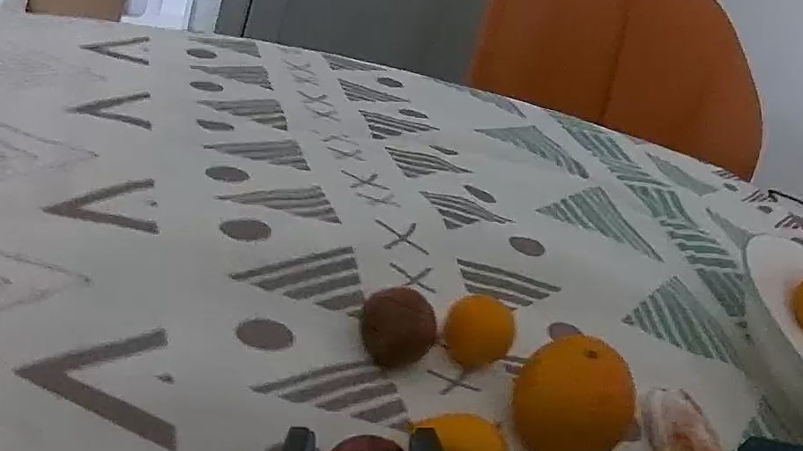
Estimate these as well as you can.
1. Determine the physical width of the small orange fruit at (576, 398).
1.6 in
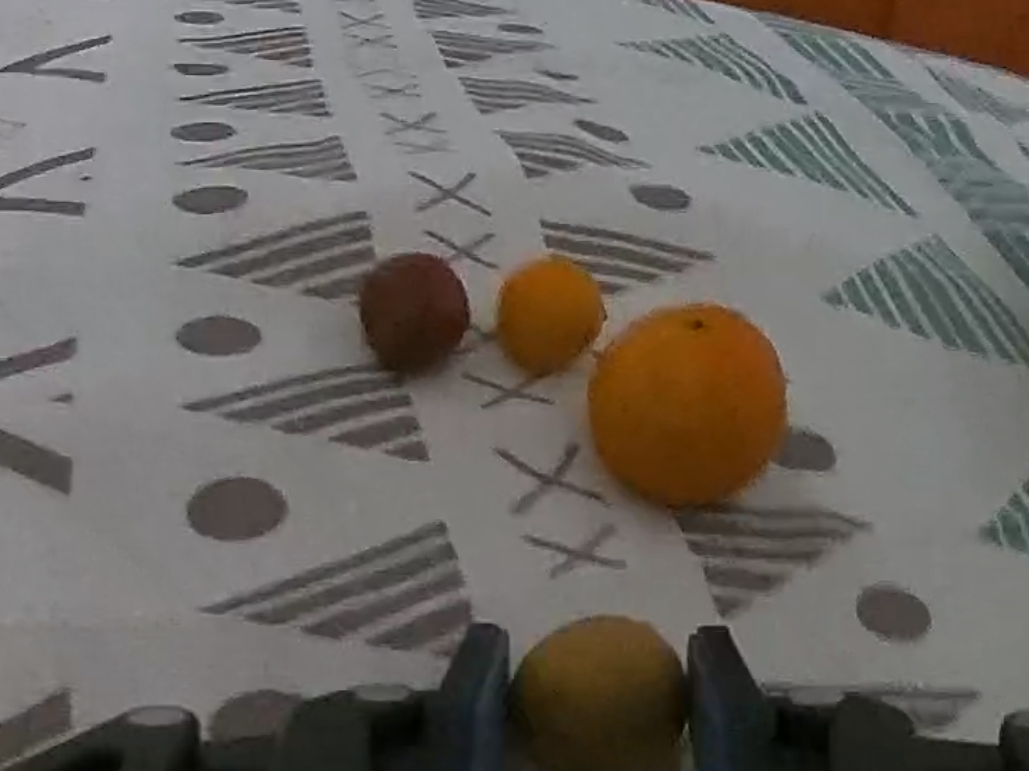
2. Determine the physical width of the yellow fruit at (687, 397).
1.6 in
